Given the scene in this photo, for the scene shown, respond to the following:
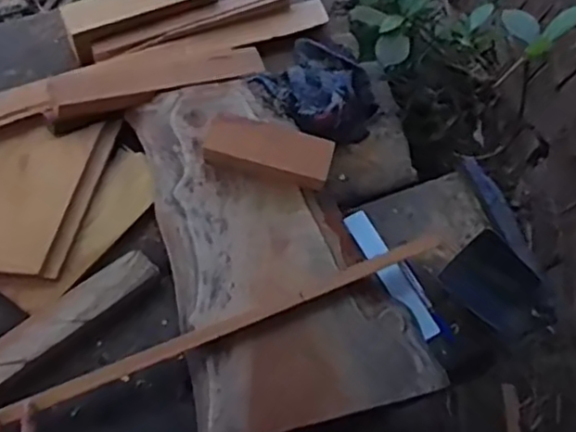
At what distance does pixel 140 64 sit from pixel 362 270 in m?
0.403

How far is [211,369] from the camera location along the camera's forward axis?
2.448ft

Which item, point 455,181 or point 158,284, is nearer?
point 158,284

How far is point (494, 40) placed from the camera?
167.6 centimetres

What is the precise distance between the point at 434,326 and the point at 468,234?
0.453 feet

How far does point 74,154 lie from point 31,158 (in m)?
0.051

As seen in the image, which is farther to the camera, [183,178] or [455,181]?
[455,181]

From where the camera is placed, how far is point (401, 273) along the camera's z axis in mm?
848

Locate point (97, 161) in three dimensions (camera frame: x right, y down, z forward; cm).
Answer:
(-24.1, -6.9, 81.3)

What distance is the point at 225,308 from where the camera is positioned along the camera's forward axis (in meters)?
0.767

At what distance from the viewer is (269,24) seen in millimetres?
935

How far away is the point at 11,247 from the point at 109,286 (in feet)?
0.402

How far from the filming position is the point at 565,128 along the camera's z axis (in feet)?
4.772

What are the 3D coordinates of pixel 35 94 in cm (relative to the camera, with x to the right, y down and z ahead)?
(-32.1, -15.5, 81.7)

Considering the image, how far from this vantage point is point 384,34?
1293mm

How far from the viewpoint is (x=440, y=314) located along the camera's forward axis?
2.680 ft

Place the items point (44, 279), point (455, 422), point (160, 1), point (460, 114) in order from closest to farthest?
point (44, 279) < point (160, 1) < point (455, 422) < point (460, 114)

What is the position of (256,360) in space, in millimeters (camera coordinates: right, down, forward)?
(-37, 169, 751)

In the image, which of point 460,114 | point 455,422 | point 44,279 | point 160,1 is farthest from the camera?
point 460,114

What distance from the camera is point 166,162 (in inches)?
32.59

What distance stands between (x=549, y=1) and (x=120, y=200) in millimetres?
1176

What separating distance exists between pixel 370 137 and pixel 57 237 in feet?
1.446

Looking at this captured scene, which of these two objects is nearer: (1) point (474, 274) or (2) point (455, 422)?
(1) point (474, 274)
